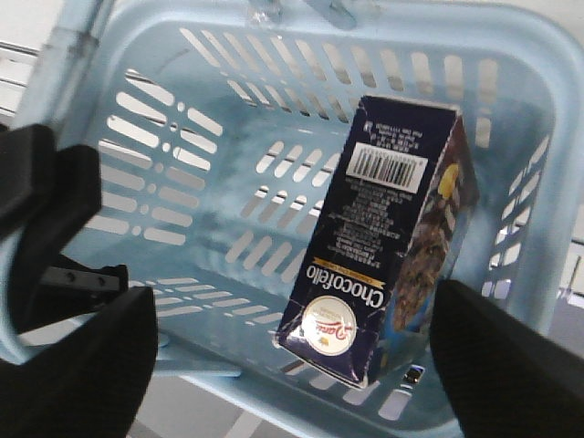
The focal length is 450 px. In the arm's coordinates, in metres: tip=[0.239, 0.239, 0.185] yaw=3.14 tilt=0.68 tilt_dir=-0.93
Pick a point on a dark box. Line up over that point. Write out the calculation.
Dark box: pixel (356, 319)
Where the gripper would land: (362, 306)
Error right in the image ≈ -0.002 m
Error up in the image ≈ -0.005 m
Image right, in the arm's axes = (cos(yaw), sin(yaw)) = (cos(3.14), sin(3.14)) = (-1.000, 0.002)
Image up, in the arm's axes = (-sin(yaw), cos(yaw)) = (-0.002, -1.000)
Move = error right × image right + error up × image up = -0.002 × (-1.000, 0.002) + (-0.005) × (-0.002, -1.000) = (0.002, 0.005) m
New position = tip + move = (0.239, 0.239) + (0.002, 0.005) = (0.241, 0.244) m
Distance to move = √(0.002² + 0.005²) = 0.005 m
Lined up already (within 0.02 m)? 0.005 < 0.02, so yes
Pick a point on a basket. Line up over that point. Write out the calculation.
Basket: pixel (215, 111)
Where the gripper would land: (362, 306)
Error right in the image ≈ -0.163 m
Error up in the image ≈ 0.152 m
Image right, in the arm's axes = (cos(yaw), sin(yaw)) = (cos(3.14), sin(3.14)) = (-1.000, 0.002)
Image up, in the arm's axes = (-sin(yaw), cos(yaw)) = (-0.002, -1.000)
Move = error right × image right + error up × image up = -0.163 × (-1.000, 0.002) + 0.152 × (-0.002, -1.000) = (0.163, -0.152) m
New position = tip + move = (0.239, 0.239) + (0.163, -0.152) = (0.402, 0.087) m
Distance to move = √(0.163² + (-0.152)²) = 0.223 m
Lined up already (within 0.02 m)? 0.223 ≥ 0.02, so no
